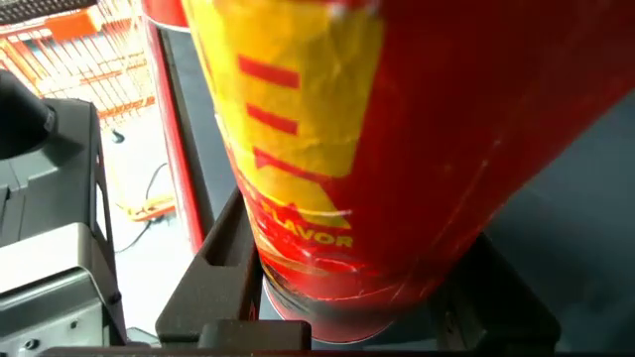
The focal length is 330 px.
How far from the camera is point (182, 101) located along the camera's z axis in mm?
255

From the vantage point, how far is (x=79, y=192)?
0.341m

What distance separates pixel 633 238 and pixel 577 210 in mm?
27

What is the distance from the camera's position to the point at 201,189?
0.678 feet

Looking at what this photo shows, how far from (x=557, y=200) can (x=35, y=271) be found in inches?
16.22

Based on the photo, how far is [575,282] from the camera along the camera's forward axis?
163 mm

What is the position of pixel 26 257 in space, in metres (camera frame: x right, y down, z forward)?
(-0.266, 0.071, 0.293)

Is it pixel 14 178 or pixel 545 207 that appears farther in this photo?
pixel 14 178

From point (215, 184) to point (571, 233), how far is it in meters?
0.211

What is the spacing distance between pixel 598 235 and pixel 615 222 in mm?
14

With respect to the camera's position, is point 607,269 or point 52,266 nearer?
point 607,269

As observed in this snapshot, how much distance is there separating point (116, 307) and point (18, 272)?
8.6 centimetres

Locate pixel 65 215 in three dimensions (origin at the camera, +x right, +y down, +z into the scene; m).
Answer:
(-0.253, 0.037, 0.323)

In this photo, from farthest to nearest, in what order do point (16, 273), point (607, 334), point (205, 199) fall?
point (16, 273) → point (205, 199) → point (607, 334)

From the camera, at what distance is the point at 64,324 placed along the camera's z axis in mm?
283

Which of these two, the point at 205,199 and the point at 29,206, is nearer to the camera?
the point at 205,199

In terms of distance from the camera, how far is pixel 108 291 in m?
0.312

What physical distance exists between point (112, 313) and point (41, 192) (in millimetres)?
154

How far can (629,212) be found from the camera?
0.183 meters

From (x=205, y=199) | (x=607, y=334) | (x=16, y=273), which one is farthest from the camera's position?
(x=16, y=273)

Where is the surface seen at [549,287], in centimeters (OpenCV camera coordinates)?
(11.7, 5.4, 16.1)

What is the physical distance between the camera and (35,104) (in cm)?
35.5

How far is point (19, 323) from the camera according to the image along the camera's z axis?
27.6 centimetres
